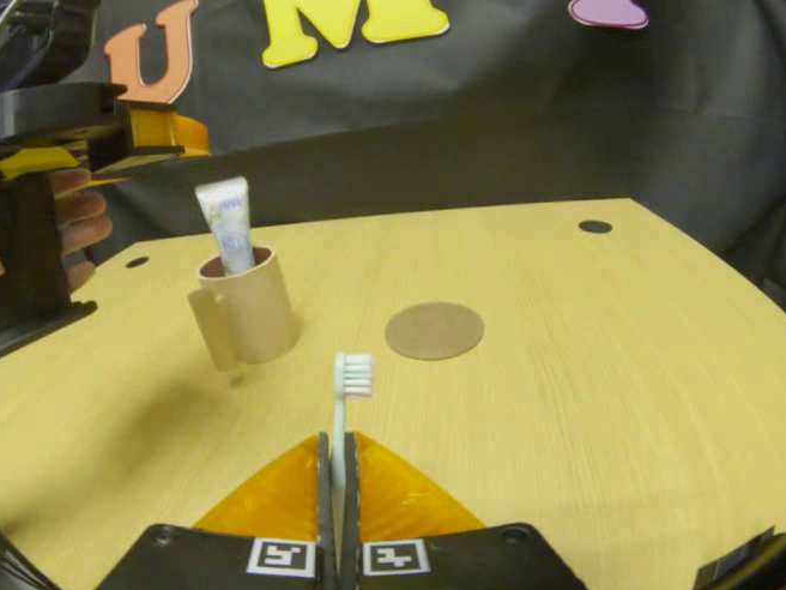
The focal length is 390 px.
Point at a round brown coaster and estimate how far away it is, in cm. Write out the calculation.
Pixel: (434, 331)
Endpoints: (385, 330), (483, 330)
Size in pixels = 483 − 385 = 98 px
Actual size ≈ 9.2 cm
Depth = focal length × actual size / size in pixels = 390 × 9.2 / 98 = 36.6 cm
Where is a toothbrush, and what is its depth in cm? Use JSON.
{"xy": [343, 377], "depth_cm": 15.6}
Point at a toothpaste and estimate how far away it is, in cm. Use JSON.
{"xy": [229, 226], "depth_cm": 31.0}
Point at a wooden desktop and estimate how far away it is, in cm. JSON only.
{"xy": [594, 403], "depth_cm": 21.5}
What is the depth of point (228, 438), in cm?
25.7
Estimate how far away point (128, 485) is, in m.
0.213
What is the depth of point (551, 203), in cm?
61.8
